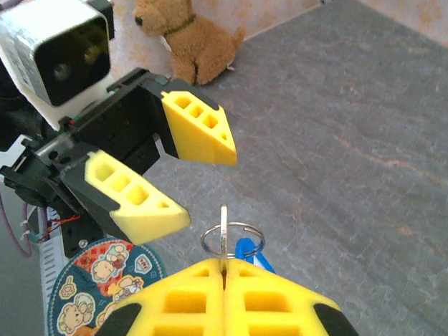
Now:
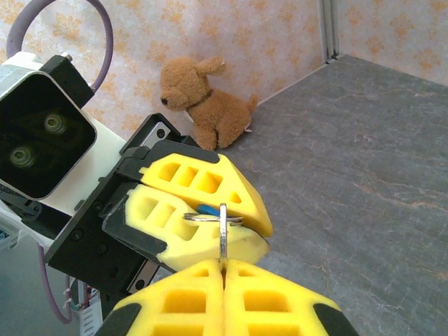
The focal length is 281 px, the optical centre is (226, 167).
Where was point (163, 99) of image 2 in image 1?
[137, 18]
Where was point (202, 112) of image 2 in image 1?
[182, 41]
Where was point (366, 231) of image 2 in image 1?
[340, 184]
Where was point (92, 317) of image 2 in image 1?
[53, 250]
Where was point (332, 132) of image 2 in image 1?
[319, 80]
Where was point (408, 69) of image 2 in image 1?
[406, 20]
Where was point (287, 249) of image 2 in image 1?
[260, 196]
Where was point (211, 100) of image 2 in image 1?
[193, 27]
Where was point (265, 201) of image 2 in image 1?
[242, 146]
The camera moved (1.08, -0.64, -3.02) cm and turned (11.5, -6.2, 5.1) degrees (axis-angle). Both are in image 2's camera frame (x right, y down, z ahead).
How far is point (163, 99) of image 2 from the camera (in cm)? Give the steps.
Same point in image 1: (137, 18)
Lens distortion: small
Without the rotation = (137, 18) rotated by (-11.5, 6.2, -5.1) degrees = (166, 93)
Parallax in y = 93 - 99 = -6 px, too small to triangulate
Estimated depth ≈ 61.6 cm
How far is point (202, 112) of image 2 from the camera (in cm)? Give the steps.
Same point in image 1: (182, 41)
Lens distortion: small
Without the rotation = (182, 41) rotated by (-11.5, 6.2, -5.1) degrees = (207, 108)
Parallax in x = 207 - 202 = 5 px, too small to triangulate
Estimated depth ≈ 63.7 cm
